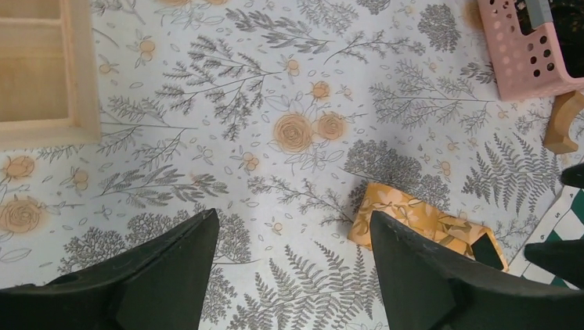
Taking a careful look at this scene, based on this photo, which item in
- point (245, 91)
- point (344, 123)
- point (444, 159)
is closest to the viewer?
point (245, 91)

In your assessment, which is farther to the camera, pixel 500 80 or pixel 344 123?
pixel 500 80

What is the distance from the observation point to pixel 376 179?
352mm

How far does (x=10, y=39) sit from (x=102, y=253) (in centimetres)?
17.8

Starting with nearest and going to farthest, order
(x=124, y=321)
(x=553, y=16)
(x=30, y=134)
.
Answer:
(x=124, y=321) → (x=30, y=134) → (x=553, y=16)

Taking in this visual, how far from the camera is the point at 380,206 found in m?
0.299

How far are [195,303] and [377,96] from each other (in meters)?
0.307

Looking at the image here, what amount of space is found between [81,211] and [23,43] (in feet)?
0.450

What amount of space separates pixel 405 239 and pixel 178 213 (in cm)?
23.7

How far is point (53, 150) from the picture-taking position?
28.1 centimetres

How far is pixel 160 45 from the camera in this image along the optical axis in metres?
0.317

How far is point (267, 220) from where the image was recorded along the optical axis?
31.6cm

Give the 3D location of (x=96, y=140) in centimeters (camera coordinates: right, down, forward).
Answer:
(-16.6, -2.1, 28.8)

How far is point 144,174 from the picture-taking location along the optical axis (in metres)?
0.296

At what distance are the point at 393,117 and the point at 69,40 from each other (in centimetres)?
30.1

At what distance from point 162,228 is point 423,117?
0.972ft

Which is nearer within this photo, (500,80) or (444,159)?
(444,159)

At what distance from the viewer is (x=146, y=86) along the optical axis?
30.8 cm

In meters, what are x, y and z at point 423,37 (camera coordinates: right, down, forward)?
(0.155, -0.149, 0.396)

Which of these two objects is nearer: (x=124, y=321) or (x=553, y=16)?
(x=124, y=321)

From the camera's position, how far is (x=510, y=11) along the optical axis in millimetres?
378

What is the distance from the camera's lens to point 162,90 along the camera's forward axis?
1.020 feet

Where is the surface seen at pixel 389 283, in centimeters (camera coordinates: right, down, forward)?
(3.5, 4.2, 11.7)
